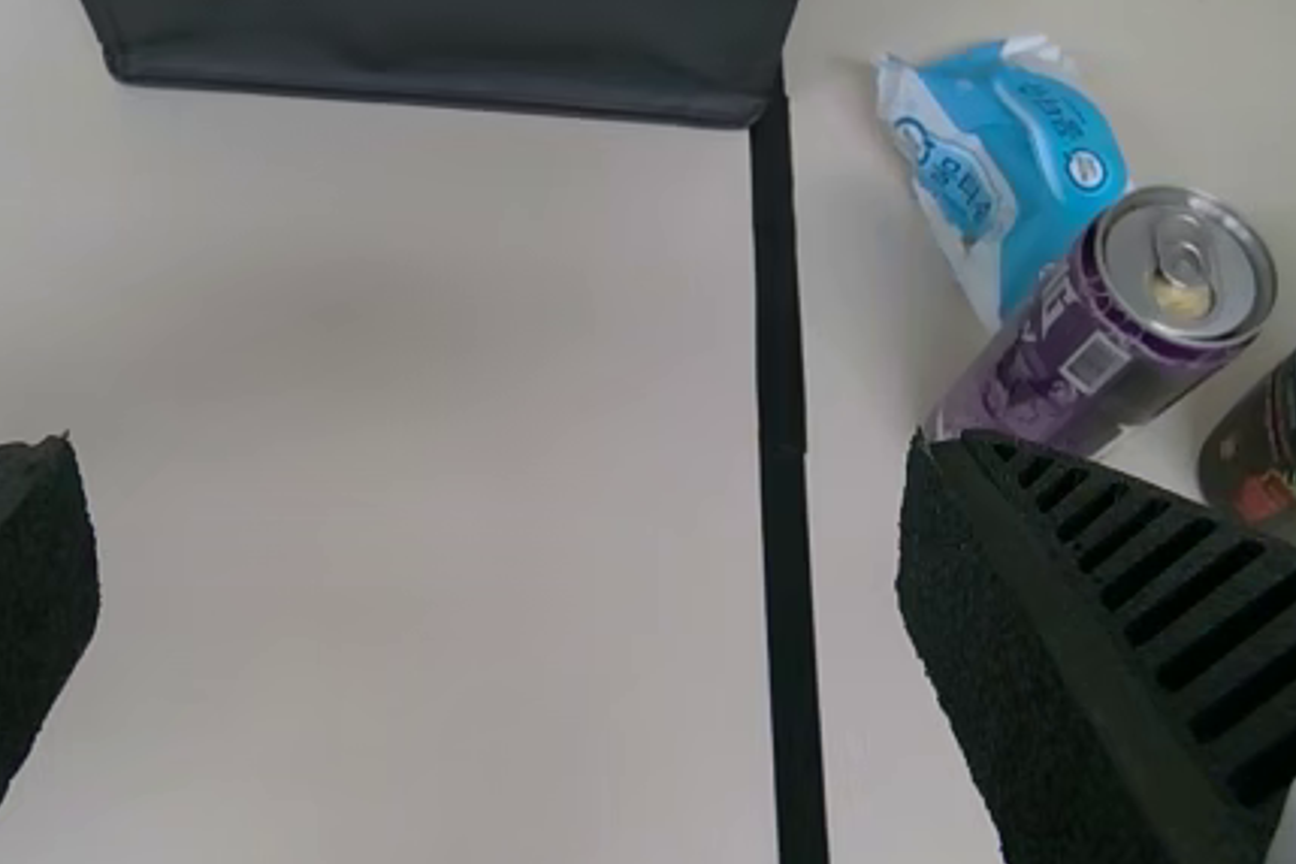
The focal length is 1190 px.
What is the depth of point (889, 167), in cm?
53.4
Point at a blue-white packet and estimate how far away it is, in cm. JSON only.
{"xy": [1013, 152], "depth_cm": 47.0}
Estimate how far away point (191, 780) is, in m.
0.406
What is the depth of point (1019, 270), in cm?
47.2
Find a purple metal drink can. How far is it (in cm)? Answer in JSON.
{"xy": [1161, 294], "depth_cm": 33.9}
